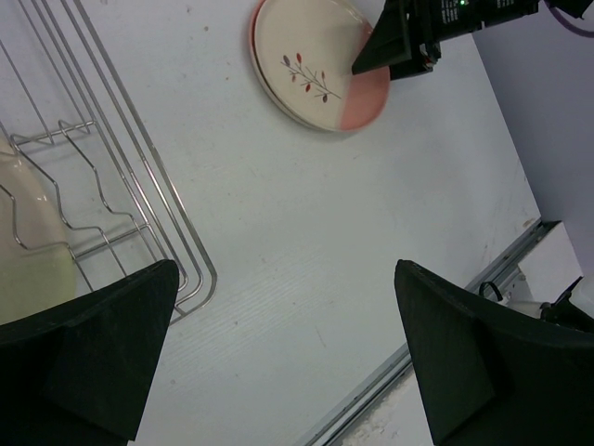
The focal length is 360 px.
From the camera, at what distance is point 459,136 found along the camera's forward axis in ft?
2.079

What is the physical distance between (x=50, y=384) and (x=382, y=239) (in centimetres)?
47.8

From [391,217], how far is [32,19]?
1.541ft

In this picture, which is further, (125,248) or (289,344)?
(289,344)

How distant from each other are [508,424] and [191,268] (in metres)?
0.353

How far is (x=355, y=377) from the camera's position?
18.67 inches

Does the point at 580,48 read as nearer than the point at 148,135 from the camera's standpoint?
No

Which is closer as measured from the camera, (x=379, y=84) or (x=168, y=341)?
(x=168, y=341)

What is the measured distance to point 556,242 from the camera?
2.428 ft

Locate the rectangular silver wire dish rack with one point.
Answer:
(139, 187)

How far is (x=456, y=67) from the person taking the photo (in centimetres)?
65.0

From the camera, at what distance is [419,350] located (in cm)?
12.1

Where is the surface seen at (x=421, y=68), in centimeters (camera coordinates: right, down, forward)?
(17.3, -22.6, 51.0)

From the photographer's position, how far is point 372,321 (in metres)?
0.497

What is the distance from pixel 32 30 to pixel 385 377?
0.563 m

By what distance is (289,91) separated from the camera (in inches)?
18.30

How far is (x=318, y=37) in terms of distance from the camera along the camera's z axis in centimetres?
50.0

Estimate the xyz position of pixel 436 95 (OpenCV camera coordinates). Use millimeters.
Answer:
(234, -226, 614)
